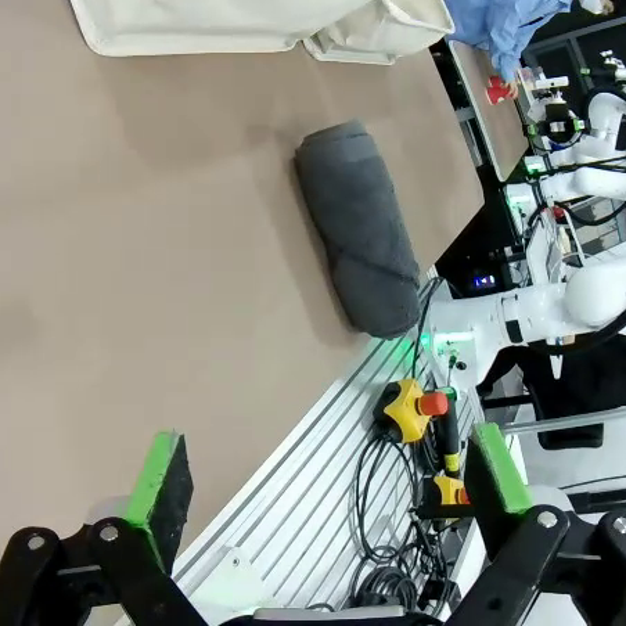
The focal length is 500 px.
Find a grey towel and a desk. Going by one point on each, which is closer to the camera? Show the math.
Grey towel: at (359, 226), depth ≈ 44.4 cm
Desk: at (60, 267), depth ≈ 26.1 cm
Compare the depths: 26.1 < 44.4
Closer: desk
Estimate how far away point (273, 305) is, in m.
0.41
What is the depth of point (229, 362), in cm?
35.7
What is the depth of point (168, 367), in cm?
31.2
